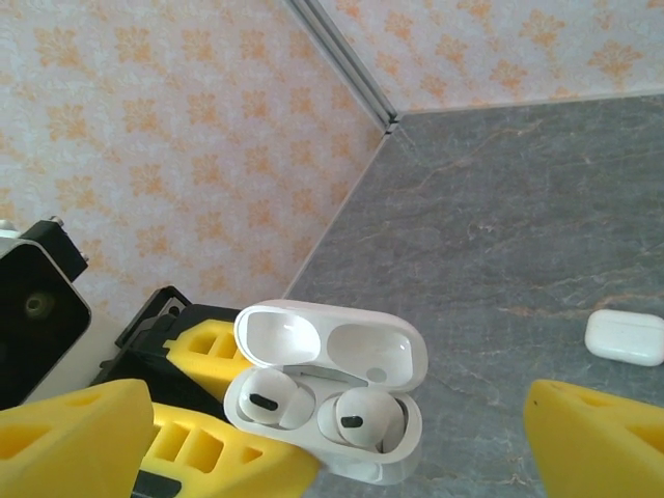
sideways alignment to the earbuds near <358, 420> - right 0.6 cm
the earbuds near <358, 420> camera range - 10.7 cm
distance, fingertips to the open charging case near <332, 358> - 2.4 cm
